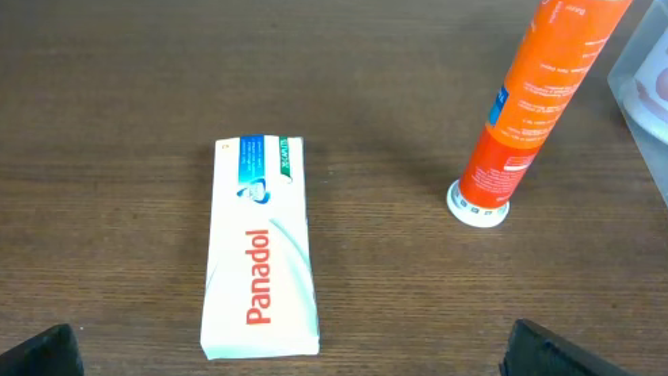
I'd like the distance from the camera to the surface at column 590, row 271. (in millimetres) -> Estimated at 245 mm.
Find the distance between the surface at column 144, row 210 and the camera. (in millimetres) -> The surface at column 144, row 210 sits about 254 mm away.
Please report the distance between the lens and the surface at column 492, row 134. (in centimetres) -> That's 21.7 cm.
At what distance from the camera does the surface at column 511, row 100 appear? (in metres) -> The camera is 0.198 m from the surface at column 511, row 100.
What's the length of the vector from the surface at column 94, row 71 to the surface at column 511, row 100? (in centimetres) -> The distance is about 30.6 cm.
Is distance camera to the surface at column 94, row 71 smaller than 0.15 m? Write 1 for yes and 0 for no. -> 0
